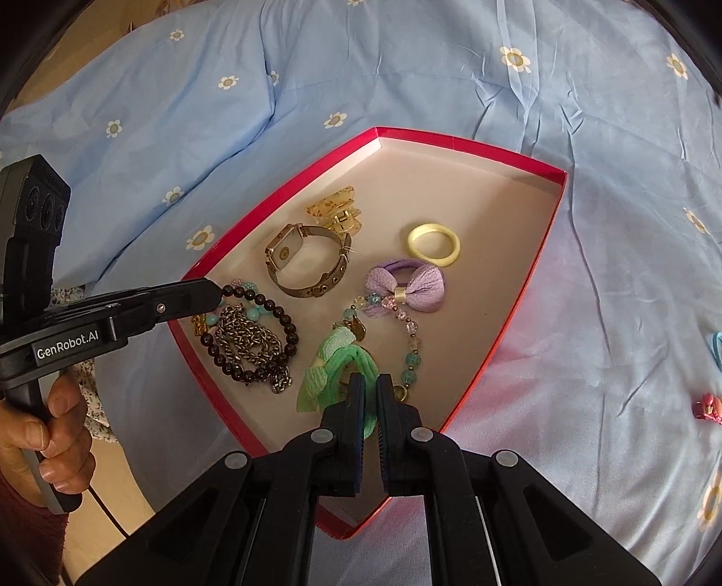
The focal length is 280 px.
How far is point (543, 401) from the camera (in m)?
0.11
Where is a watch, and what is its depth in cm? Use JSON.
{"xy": [282, 249], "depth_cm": 19.4}
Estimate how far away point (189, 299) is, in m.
0.13
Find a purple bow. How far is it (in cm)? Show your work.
Pixel: (422, 294)
Opposite edges: (370, 269), (444, 293)
Size in pixels = √((444 - 370)² + (293 - 269)²) = 78 px
True size ≈ 4.6 cm
Distance = focal length × true size / size in pixels = 280 × 4.6 / 78 = 16.5 cm
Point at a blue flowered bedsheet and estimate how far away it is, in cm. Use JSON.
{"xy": [211, 104], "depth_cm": 43.4}
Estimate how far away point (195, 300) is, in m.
0.14
